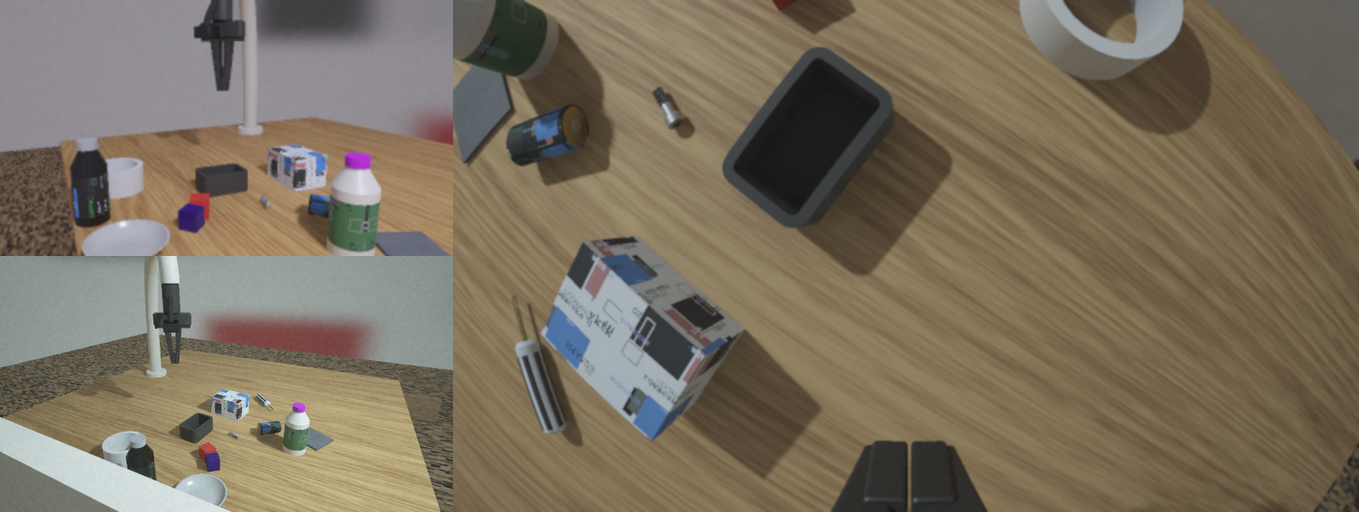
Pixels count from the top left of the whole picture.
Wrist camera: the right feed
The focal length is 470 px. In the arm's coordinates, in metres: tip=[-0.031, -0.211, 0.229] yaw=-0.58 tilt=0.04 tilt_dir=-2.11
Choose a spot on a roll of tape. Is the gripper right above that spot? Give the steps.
Roll of tape: pixel (1095, 50)
Where the gripper would land: (909, 318)
Offset right in the image ≈ 0.103 m
Offset up in the image ≈ 0.157 m
Image right, in the arm's axes = (cos(yaw), sin(yaw)) = (cos(-0.58), sin(-0.58)) = (0.836, -0.548)
Image up, in the arm's axes = (-sin(yaw), cos(yaw)) = (0.548, 0.836)
Move = offset right × image right + offset up × image up = 0.103 × (0.836, -0.548) + 0.157 × (0.548, 0.836) = (0.172, 0.075) m
New position = tip + move = (-0.031, -0.211) + (0.172, 0.075) = (0.141, -0.136) m
Distance to move = √(0.172² + 0.075²) = 0.188 m
Lined up (within 0.02 m)? 0.188 ≥ 0.02, so no
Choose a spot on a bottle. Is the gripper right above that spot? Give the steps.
Bottle: pixel (504, 37)
Where the gripper would land: (909, 318)
Offset right in the image ≈ -0.281 m
Offset up in the image ≈ 0.199 m
Image right, in the arm's axes = (cos(yaw), sin(yaw)) = (cos(-0.58), sin(-0.58)) = (0.836, -0.548)
Image up, in the arm's axes = (-sin(yaw), cos(yaw)) = (0.548, 0.836)
Move = offset right × image right + offset up × image up = -0.281 × (0.836, -0.548) + 0.199 × (0.548, 0.836) = (-0.126, 0.320) m
New position = tip + move = (-0.031, -0.211) + (-0.126, 0.320) = (-0.157, 0.109) m
Distance to move = √((-0.126)² + 0.320²) = 0.344 m
Lined up (within 0.02 m)? 0.344 ≥ 0.02, so no
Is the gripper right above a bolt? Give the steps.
Bolt: pixel (668, 109)
Where the gripper would land: (909, 318)
Offset right in the image ≈ -0.156 m
Offset up in the image ≈ 0.137 m
Image right, in the arm's axes = (cos(yaw), sin(yaw)) = (cos(-0.58), sin(-0.58)) = (0.836, -0.548)
Image up, in the arm's axes = (-sin(yaw), cos(yaw)) = (0.548, 0.836)
Move = offset right × image right + offset up × image up = -0.156 × (0.836, -0.548) + 0.137 × (0.548, 0.836) = (-0.055, 0.200) m
New position = tip + move = (-0.031, -0.211) + (-0.055, 0.200) = (-0.086, -0.011) m
Distance to move = √((-0.055)² + 0.200²) = 0.207 m
Lined up (within 0.02 m)? 0.207 ≥ 0.02, so no
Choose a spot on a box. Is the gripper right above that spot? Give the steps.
Box: pixel (638, 332)
Where the gripper would land: (909, 318)
Offset right in the image ≈ -0.149 m
Offset up in the image ≈ 0.004 m
Image right, in the arm's axes = (cos(yaw), sin(yaw)) = (cos(-0.58), sin(-0.58)) = (0.836, -0.548)
Image up, in the arm's axes = (-sin(yaw), cos(yaw)) = (0.548, 0.836)
Move = offset right × image right + offset up × image up = -0.149 × (0.836, -0.548) + 0.004 × (0.548, 0.836) = (-0.122, 0.085) m
New position = tip + move = (-0.031, -0.211) + (-0.122, 0.085) = (-0.153, -0.126) m
Distance to move = √((-0.122)² + 0.085²) = 0.149 m
Lined up (within 0.02 m)? 0.149 ≥ 0.02, so no
